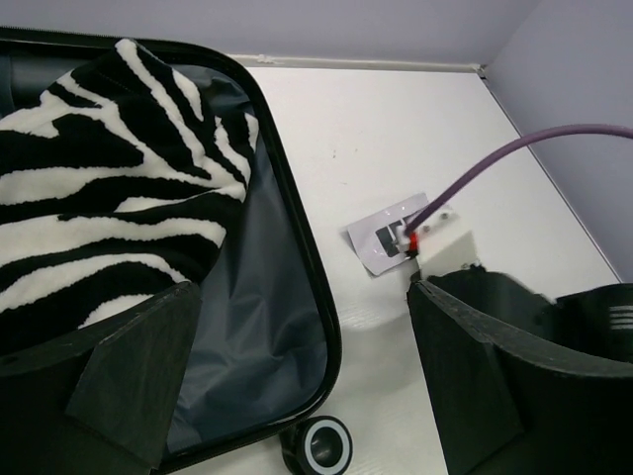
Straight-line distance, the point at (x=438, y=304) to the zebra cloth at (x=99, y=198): 32.4cm.
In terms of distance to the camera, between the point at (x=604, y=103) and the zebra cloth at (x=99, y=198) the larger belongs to the point at (x=604, y=103).
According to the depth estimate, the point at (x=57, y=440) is 6.9cm from the camera.
